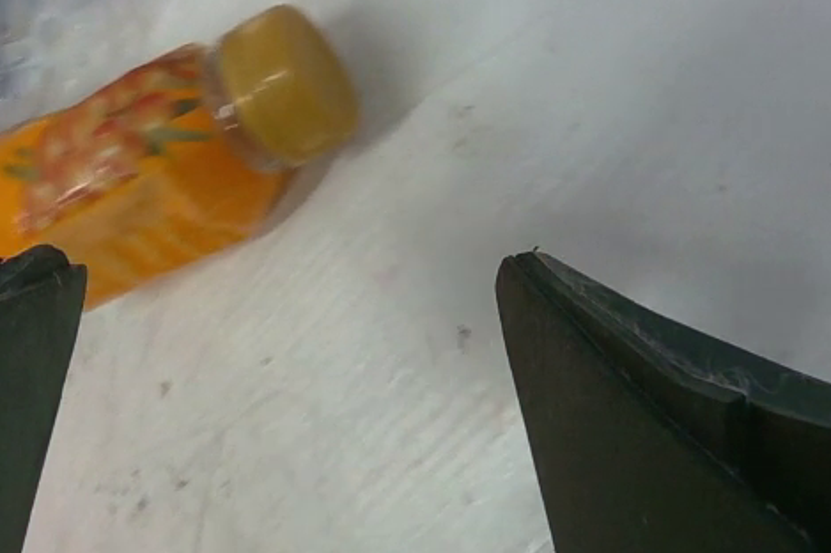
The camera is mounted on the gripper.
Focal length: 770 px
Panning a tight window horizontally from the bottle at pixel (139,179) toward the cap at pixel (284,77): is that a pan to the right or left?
right
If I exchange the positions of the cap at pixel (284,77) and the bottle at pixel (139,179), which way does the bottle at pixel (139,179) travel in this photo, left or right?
right
